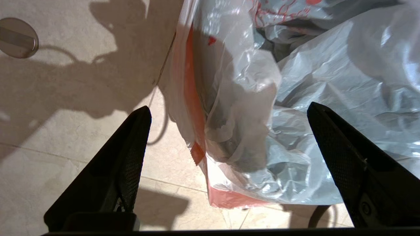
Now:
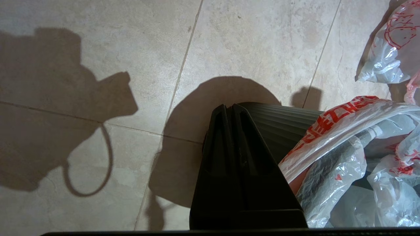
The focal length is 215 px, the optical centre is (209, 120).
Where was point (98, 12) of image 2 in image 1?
[67, 69]
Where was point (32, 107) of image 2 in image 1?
[14, 144]
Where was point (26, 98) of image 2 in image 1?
[9, 137]
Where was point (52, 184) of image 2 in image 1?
[31, 204]
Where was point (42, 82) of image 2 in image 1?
[21, 125]
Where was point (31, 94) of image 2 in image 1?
[13, 134]
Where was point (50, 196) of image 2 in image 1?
[29, 212]
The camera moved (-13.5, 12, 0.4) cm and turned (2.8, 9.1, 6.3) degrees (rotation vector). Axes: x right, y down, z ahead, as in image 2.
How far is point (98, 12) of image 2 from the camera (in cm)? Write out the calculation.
In image 1: (67, 69)
Lens distortion: small
Without the rotation = (67, 69) rotated by (-2.8, -9.1, -6.3) degrees = (8, 94)
Parallax in x = 8 - 98 = -90 px
Pixels from centre = 8 - 209 = -201 px
Depth = (focal length × move right - pixels from centre × move ahead) / parallax = (215 × (-13.5) - (-201) × 0.4) / (-90) = (-2902.5 - (-80.4)) / (-90) = -2822.1 / (-90) = 31.4 cm
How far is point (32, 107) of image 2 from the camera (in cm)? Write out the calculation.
In image 1: (14, 144)
Lens distortion: small
Without the rotation = (14, 144) rotated by (-2.8, -9.1, -6.3) degrees = (-56, 188)
Parallax in x = -56 - 32 = -88 px
Pixels from centre = -56 - 209 = -265 px
Depth = (focal length × move right - pixels from centre × move ahead) / parallax = (215 × (-13.5) - (-265) × 0.4) / (-88) = (-2902.5 - (-106)) / (-88) = -2796.5 / (-88) = 31.8 cm
